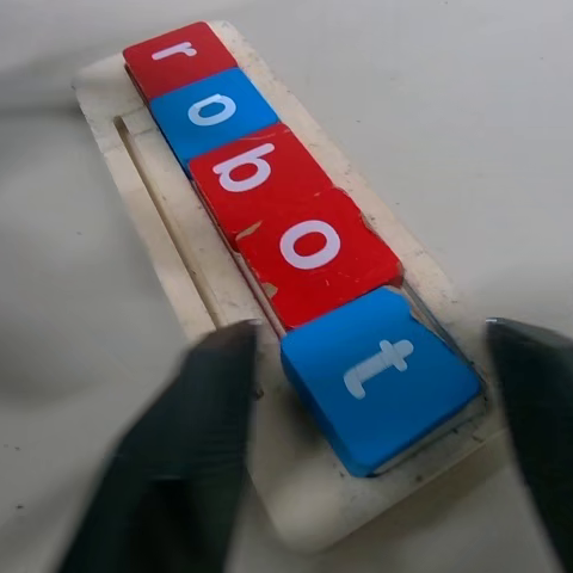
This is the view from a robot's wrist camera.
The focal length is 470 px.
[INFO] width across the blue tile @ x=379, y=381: 3.0 cm.
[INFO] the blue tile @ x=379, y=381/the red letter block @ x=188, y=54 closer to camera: The blue tile.
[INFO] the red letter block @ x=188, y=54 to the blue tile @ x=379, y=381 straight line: 13.0 cm.
